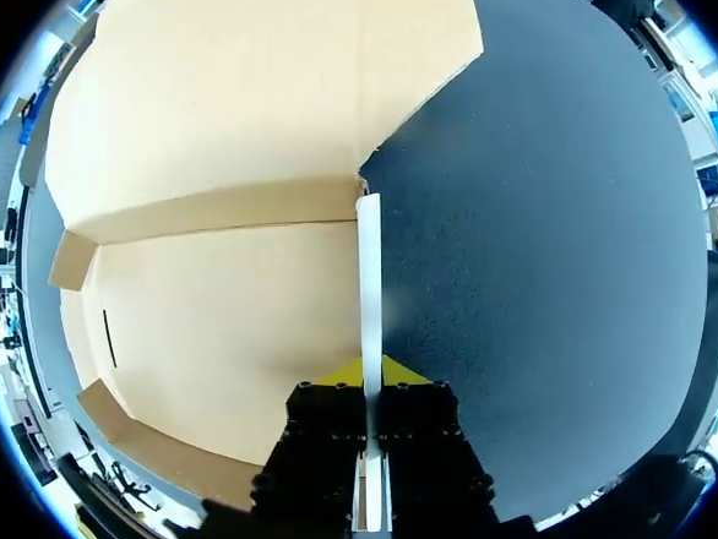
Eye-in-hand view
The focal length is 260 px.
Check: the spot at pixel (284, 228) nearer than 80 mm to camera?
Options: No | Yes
No
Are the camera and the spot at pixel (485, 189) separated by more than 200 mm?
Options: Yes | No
No
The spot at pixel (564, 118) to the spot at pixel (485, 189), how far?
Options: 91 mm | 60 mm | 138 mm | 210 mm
91 mm
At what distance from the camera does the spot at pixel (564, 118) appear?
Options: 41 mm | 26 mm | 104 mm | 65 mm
104 mm
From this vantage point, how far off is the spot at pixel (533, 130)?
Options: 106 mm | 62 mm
106 mm
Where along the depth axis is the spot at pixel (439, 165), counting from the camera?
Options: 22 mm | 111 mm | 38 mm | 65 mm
111 mm
